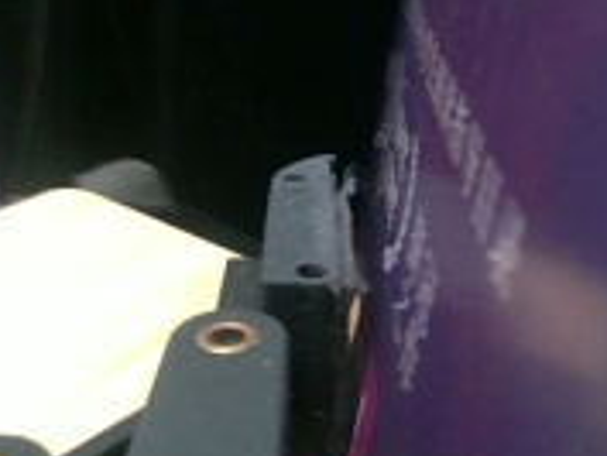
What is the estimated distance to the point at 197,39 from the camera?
1.508 metres

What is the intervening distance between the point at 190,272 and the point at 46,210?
0.456ft

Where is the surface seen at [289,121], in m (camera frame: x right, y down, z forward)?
(-0.026, -0.206, 1.427)

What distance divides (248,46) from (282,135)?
18.5 cm

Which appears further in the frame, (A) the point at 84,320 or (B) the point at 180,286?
(B) the point at 180,286

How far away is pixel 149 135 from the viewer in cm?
170.3

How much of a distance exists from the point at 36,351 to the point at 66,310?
4.3cm

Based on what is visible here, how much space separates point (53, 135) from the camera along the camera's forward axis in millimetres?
1515

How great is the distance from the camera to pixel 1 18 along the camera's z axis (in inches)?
54.25

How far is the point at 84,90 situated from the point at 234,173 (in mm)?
356

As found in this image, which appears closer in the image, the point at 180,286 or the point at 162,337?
the point at 162,337

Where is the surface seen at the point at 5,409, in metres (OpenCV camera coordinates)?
(-0.153, 0.093, 0.389)

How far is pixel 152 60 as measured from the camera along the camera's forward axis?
1606 millimetres

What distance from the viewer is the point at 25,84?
1438 millimetres

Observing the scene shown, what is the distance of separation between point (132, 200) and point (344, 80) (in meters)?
0.625

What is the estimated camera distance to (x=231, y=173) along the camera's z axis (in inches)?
61.99

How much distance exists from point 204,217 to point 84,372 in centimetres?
125.0

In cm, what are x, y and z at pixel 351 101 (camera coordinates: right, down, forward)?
(8.6, -22.7, 131.4)

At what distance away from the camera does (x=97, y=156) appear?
64.64 inches

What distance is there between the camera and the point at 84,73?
151.3 centimetres
